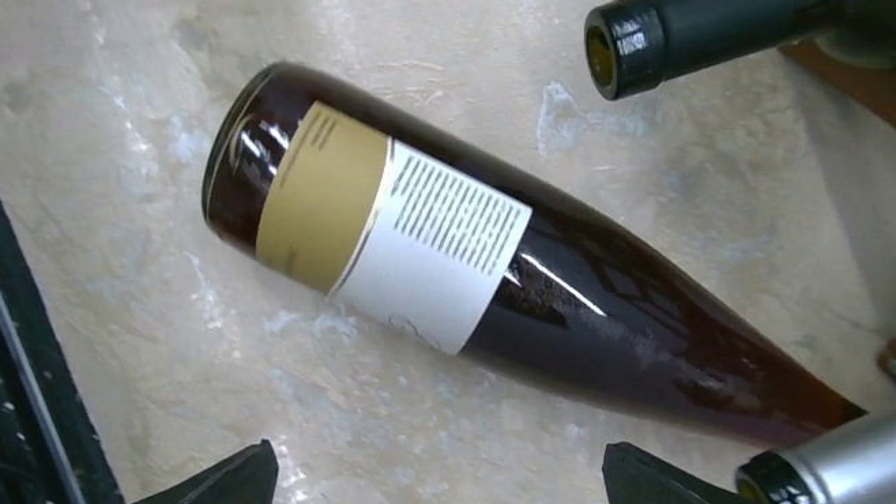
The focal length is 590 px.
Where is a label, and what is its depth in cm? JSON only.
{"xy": [392, 232], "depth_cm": 19.0}
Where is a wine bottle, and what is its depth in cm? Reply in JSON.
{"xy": [364, 202], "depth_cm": 18.9}
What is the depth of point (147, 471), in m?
0.267
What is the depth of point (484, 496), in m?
0.273
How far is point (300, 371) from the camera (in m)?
0.267
